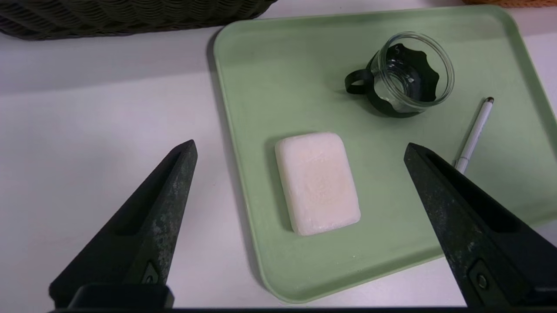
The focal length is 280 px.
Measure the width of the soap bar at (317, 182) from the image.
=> Around 6.2 centimeters across.
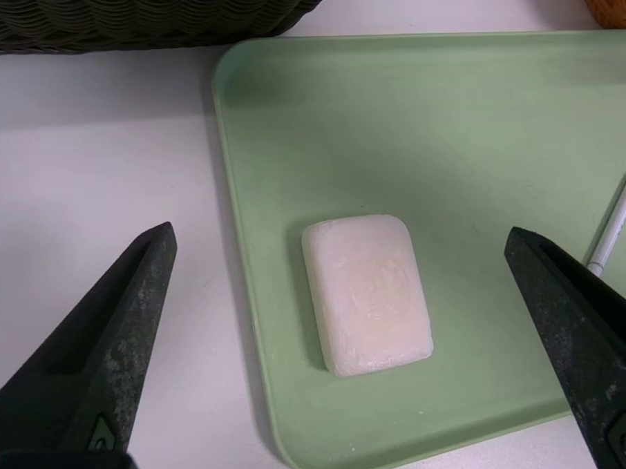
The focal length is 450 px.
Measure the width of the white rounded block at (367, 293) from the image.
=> Around 6.2 centimeters across.
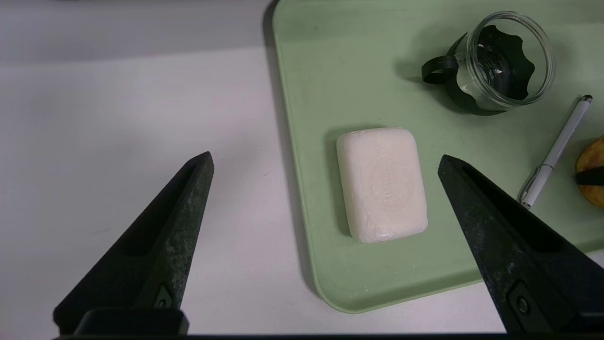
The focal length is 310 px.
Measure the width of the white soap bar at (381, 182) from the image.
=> Around 6.3 centimeters across.
